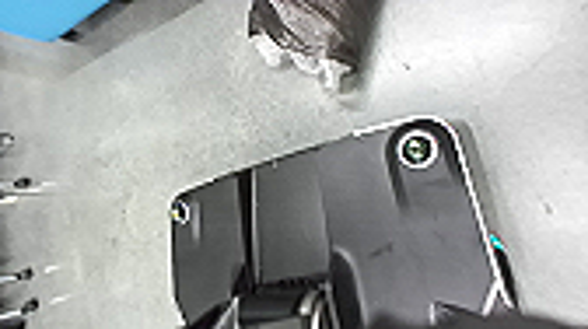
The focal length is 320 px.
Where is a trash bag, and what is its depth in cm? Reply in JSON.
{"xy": [309, 33], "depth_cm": 71.8}
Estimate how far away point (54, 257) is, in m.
1.70
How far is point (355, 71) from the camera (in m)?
0.83
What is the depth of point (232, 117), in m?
1.05
